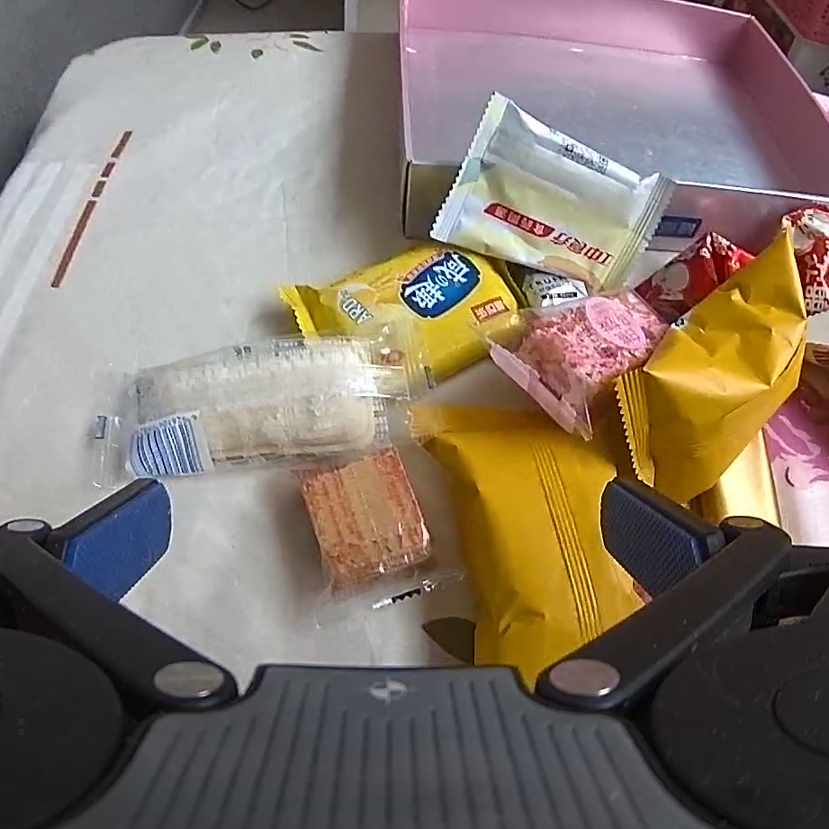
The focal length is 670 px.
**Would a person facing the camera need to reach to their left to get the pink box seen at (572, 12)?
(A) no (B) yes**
B

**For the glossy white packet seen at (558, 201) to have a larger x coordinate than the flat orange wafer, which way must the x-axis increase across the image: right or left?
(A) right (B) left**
A

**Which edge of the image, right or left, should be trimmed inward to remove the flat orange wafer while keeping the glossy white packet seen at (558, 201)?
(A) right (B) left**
B

